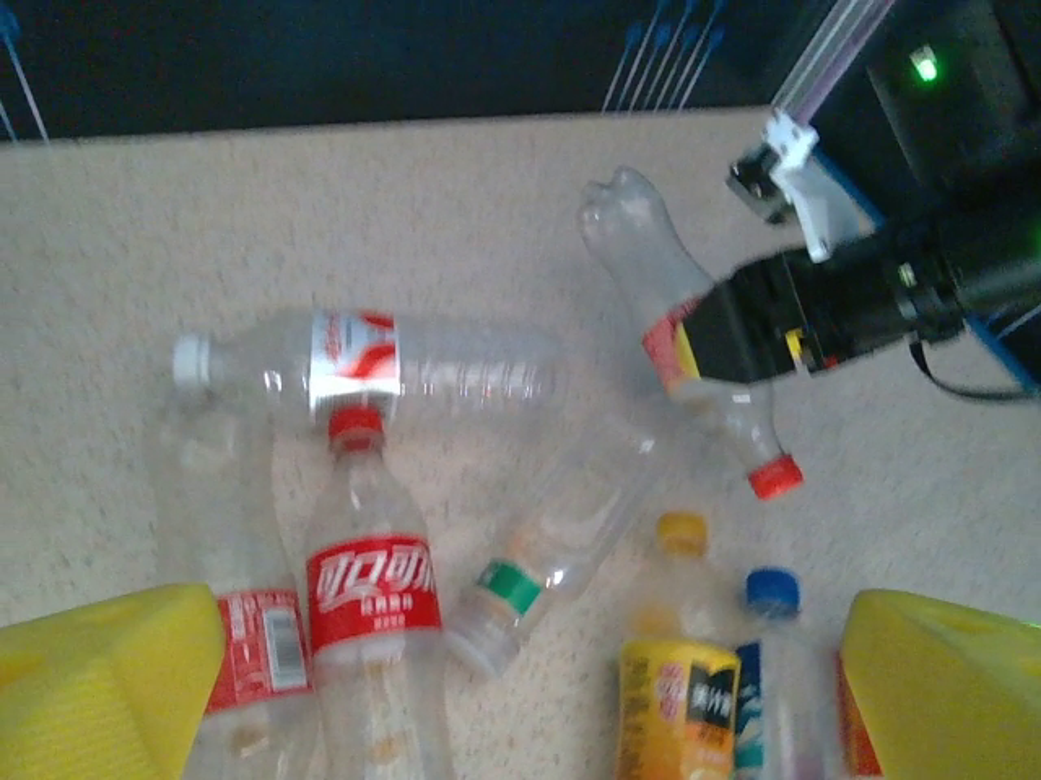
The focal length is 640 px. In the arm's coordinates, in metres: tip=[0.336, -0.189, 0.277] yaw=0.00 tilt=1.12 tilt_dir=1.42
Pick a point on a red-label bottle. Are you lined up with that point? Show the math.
Red-label bottle: pixel (371, 602)
Going straight down, the gripper lands at: (373, 761)
Error right in the picture ≈ -0.011 m
Error up in the picture ≈ 0.061 m
Picture right, in the arm's axes = (cos(yaw), sin(yaw)) = (cos(0.00), sin(0.00)) = (1.000, 0.000)
Picture up, in the arm's axes = (-sin(yaw), cos(yaw)) = (0.000, 1.000)
Move = error right × picture right + error up × picture up = -0.011 × (1.000, 0.000) + 0.061 × (0.000, 1.000) = (-0.011, 0.061) m
Goal = tip + move = (0.336, -0.189) + (-0.011, 0.061) = (0.325, -0.128) m
Length of the move = √((-0.011)² + 0.061²) = 0.062 m
Lined up (within 0.02 m)? 0.062 ≥ 0.02, so no
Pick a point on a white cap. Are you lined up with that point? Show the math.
White cap: pixel (194, 361)
Going straight down, the gripper lands at: (373, 761)
Error right in the picture ≈ -0.123 m
Error up in the picture ≈ 0.182 m
Picture right, in the arm's axes = (cos(yaw), sin(yaw)) = (cos(0.00), sin(0.00)) = (1.000, 0.000)
Picture up, in the arm's axes = (-sin(yaw), cos(yaw)) = (0.000, 1.000)
Move = error right × picture right + error up × picture up = -0.123 × (1.000, 0.000) + 0.182 × (0.000, 1.000) = (-0.123, 0.182) m
Goal = tip + move = (0.336, -0.189) + (-0.123, 0.182) = (0.213, -0.007) m
Length of the move = √((-0.123)² + 0.182²) = 0.220 m
Lined up (within 0.02 m)? 0.220 ≥ 0.02, so no
